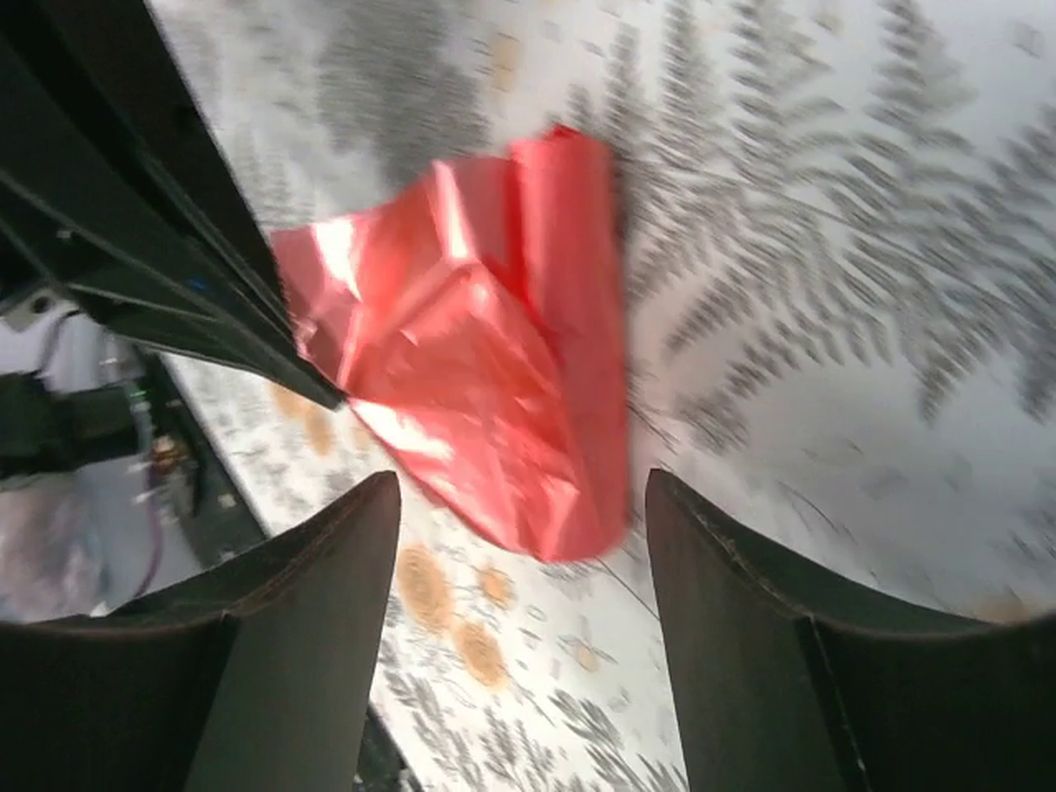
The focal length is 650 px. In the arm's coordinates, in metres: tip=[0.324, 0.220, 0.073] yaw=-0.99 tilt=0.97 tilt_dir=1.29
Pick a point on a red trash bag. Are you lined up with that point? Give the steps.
Red trash bag: pixel (456, 306)
Spot straight below the gripper: (618, 454)
Gap right in the image ≈ -0.024 m
Gap up in the image ≈ 0.041 m
Image right, in the arm's axes = (cos(yaw), sin(yaw)) = (cos(-0.99), sin(-0.99)) = (0.549, -0.836)
Image up, in the arm's axes = (-sin(yaw), cos(yaw)) = (0.836, 0.549)
Move = gap right * image right + gap up * image up = -0.024 * (0.549, -0.836) + 0.041 * (0.836, 0.549) = (0.021, 0.043) m
Target = tip + move = (0.324, 0.220) + (0.021, 0.043) = (0.345, 0.263) m
Length of the move = sqrt(0.021^2 + 0.043^2) = 0.048 m
Lined up (within 0.02 m)? 0.048 >= 0.02, so no
